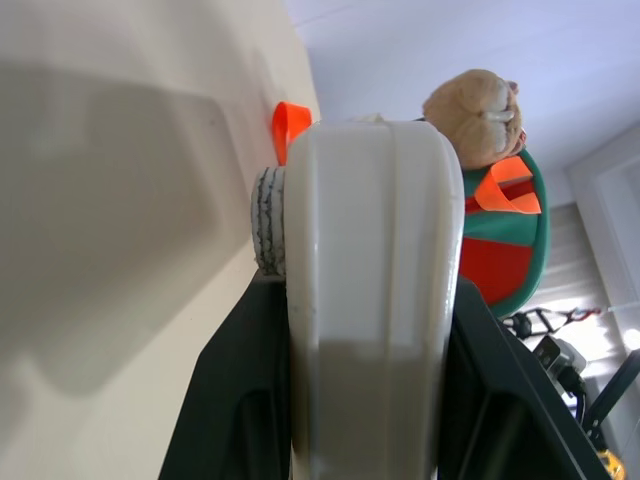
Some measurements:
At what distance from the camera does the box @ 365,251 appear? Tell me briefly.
6cm, roughly.
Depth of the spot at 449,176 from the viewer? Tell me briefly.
6cm, roughly.
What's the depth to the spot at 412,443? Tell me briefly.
Close to 7cm.
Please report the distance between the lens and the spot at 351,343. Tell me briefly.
Approximately 6cm.
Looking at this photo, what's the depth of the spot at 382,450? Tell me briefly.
7cm.
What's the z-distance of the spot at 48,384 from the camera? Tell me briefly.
Its depth is about 11cm.
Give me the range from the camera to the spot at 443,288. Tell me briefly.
That's 6cm.
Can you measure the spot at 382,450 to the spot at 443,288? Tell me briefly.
It comes to 3cm.
